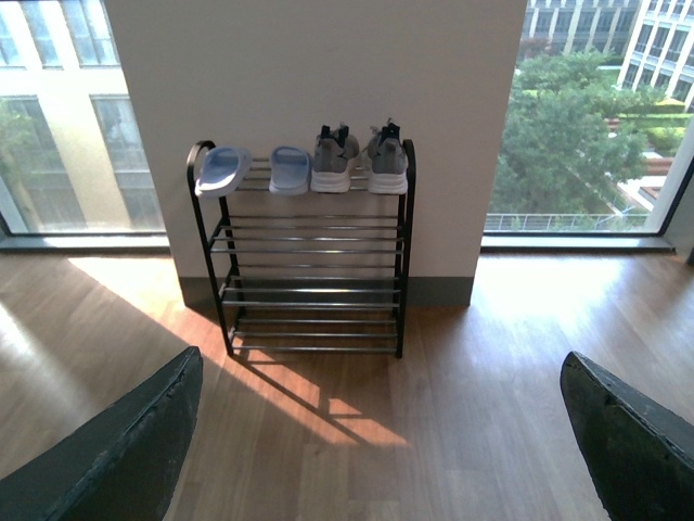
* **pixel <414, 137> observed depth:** 108 cm
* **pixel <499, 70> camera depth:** 99 cm
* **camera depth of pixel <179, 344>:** 122 cm
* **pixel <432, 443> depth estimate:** 94 cm
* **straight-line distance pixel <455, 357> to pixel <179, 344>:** 77 cm
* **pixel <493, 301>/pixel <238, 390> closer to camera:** pixel <238, 390>
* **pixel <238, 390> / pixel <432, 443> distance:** 48 cm
